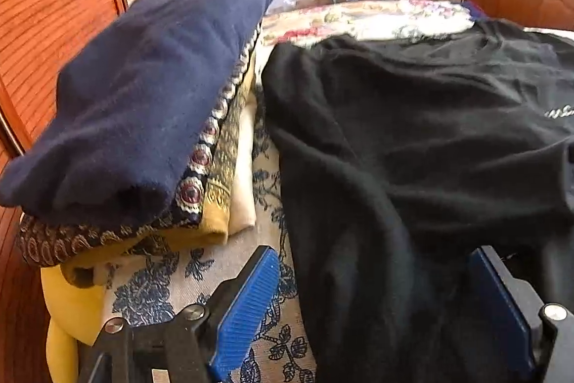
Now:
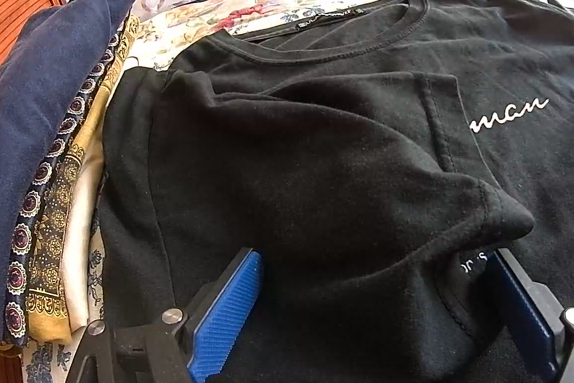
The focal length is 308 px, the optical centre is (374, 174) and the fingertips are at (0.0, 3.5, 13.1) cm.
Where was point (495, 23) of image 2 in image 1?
[549, 55]
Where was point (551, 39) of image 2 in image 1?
out of view
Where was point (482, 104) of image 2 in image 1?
[550, 103]
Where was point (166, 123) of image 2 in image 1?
[340, 82]
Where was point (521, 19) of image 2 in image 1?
[566, 54]
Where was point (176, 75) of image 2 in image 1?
[341, 52]
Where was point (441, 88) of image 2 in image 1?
[530, 89]
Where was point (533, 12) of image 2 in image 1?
out of view
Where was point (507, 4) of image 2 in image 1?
[555, 43]
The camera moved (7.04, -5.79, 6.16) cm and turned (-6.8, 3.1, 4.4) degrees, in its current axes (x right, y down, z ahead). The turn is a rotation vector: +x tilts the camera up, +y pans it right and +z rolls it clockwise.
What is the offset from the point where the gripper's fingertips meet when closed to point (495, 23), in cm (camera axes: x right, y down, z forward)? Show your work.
Match in image 1: (549, 55)
Lens distortion: too large to triangulate
Estimated depth ≈ 21.1 cm
Right of the camera ≈ 9.7 cm
Down from the camera ≈ -12.1 cm
Offset = (right, down, depth) - fingertips = (9.7, -12.1, 21.1) - (0.0, 3.5, 13.1) = (9.7, -15.6, 8.0) cm
Between the fingers? no
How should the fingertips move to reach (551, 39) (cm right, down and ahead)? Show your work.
Match in image 1: out of view, so can't triangulate
Estimated depth ≈ 20.4 cm
Right of the camera ≈ 14.6 cm
Down from the camera ≈ -11.1 cm
Offset = (right, down, depth) - fingertips = (14.6, -11.1, 20.4) - (0.0, 3.5, 13.1) = (14.6, -14.6, 7.3) cm
Between the fingers? no
